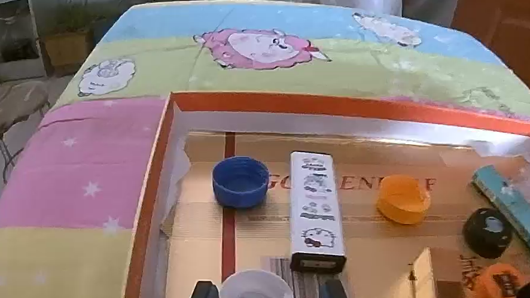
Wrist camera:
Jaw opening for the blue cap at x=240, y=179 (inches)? 1.2 inches
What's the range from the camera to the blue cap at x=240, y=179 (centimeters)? 19.6 centimeters
